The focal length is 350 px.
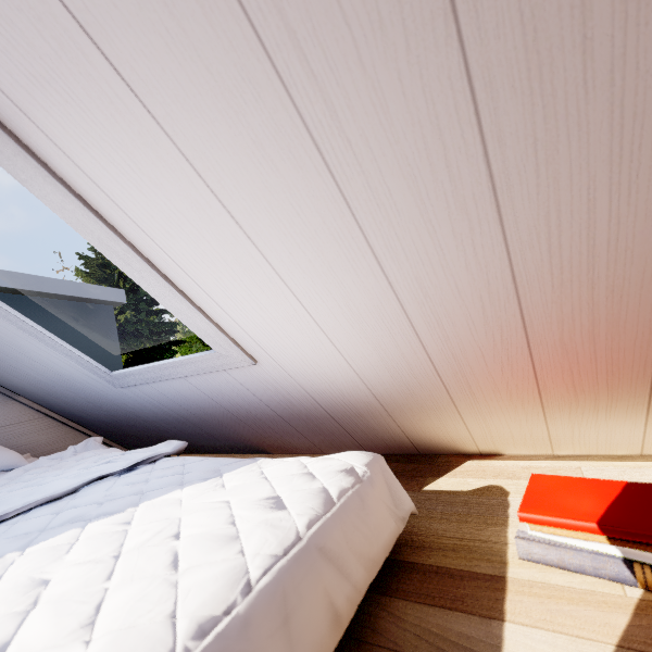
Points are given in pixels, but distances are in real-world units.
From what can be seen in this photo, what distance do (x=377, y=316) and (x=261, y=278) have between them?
0.99 ft

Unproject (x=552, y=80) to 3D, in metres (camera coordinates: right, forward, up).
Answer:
(0.29, 0.46, 0.32)

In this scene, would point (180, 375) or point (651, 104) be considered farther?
point (180, 375)

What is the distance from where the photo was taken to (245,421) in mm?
1581

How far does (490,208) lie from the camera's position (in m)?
0.61

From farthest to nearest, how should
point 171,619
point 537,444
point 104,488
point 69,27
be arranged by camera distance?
point 537,444 → point 104,488 → point 69,27 → point 171,619

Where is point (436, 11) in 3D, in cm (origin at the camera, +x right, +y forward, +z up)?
(13, 43, 39)

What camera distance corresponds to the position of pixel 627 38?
0.42 m

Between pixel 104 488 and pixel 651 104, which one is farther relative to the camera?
pixel 104 488

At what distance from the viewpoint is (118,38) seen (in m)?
0.51

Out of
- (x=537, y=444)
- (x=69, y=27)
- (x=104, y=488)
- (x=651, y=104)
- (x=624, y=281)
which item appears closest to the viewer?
(x=651, y=104)

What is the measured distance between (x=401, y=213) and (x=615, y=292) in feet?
1.47

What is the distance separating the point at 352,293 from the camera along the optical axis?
2.72 ft

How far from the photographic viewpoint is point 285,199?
2.19 ft

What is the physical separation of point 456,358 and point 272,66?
763 mm

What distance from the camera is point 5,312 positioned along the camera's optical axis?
1.20 m

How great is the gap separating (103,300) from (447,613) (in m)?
2.60

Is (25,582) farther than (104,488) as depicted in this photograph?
No

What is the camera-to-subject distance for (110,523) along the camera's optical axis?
0.72 metres

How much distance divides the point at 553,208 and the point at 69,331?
8.85 feet

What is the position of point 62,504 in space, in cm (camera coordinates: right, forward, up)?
(-69, 89, -47)

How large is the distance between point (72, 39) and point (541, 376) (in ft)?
3.89

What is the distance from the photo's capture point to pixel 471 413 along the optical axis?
114 centimetres
